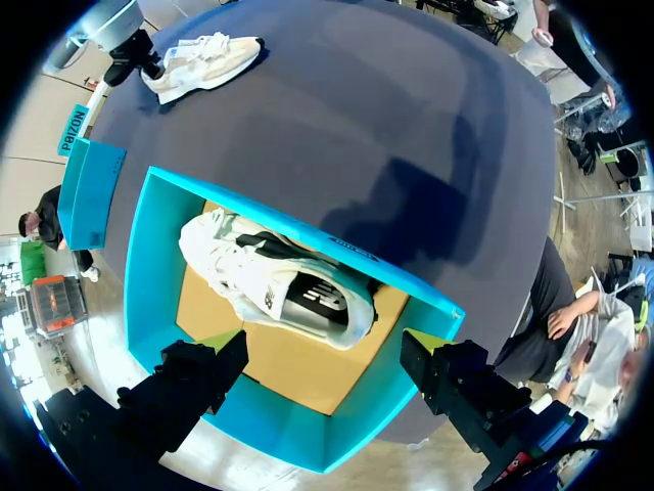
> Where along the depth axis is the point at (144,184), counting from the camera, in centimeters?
approx. 18.8 cm
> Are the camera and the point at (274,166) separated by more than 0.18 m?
yes
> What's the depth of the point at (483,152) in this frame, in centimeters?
approx. 25.9 cm
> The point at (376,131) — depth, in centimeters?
approx. 28.3 cm
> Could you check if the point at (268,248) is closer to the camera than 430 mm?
yes
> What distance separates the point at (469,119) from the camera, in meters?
approx. 0.257 m
